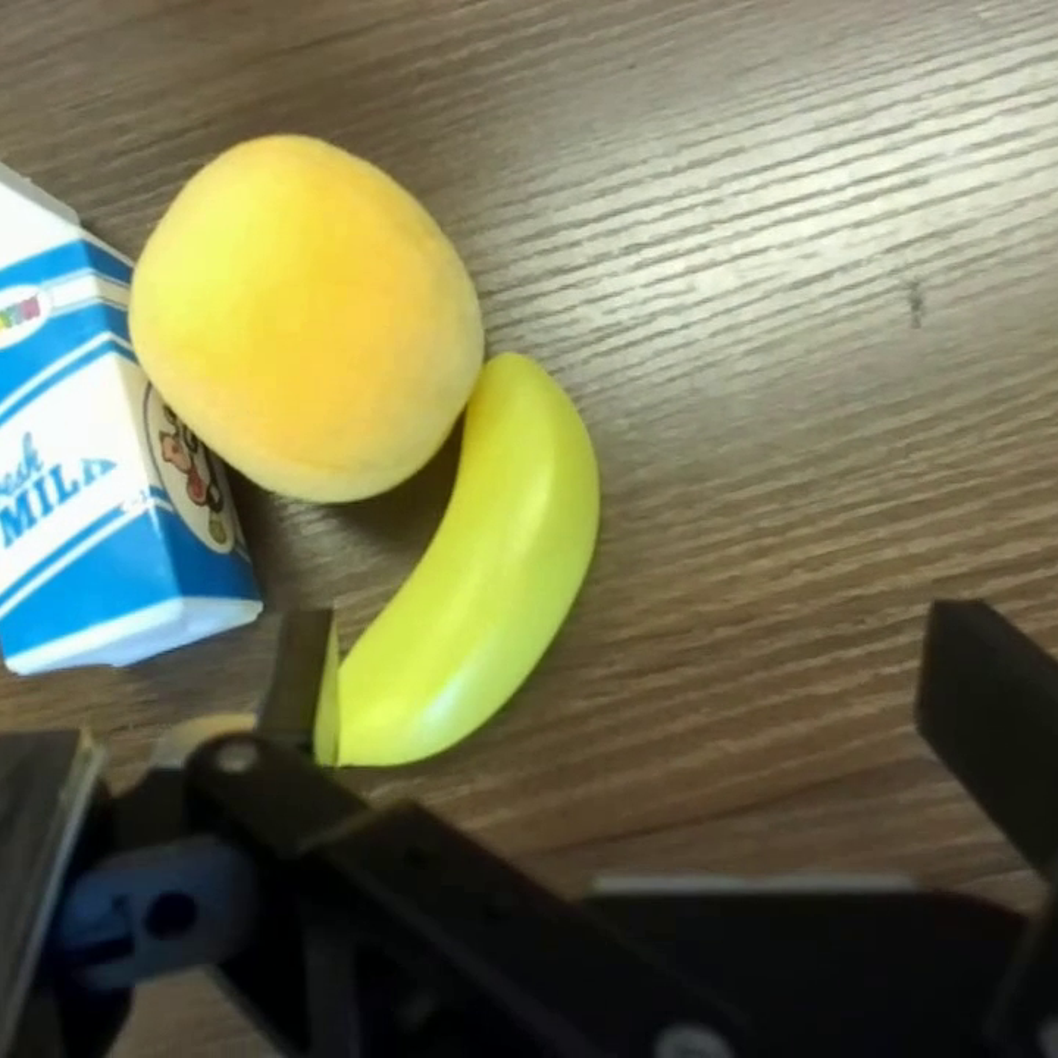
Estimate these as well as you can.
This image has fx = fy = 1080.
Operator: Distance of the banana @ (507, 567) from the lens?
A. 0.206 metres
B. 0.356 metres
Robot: A
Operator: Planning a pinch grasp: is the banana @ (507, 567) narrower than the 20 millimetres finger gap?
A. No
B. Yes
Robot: A
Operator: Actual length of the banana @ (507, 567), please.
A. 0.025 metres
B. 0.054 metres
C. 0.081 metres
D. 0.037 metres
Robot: C
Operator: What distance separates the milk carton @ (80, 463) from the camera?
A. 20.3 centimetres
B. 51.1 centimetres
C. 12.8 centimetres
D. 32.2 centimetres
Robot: A
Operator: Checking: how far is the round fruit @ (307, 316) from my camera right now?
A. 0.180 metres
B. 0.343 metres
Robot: A
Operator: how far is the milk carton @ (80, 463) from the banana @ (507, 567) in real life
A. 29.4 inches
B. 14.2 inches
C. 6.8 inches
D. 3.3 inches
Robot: D
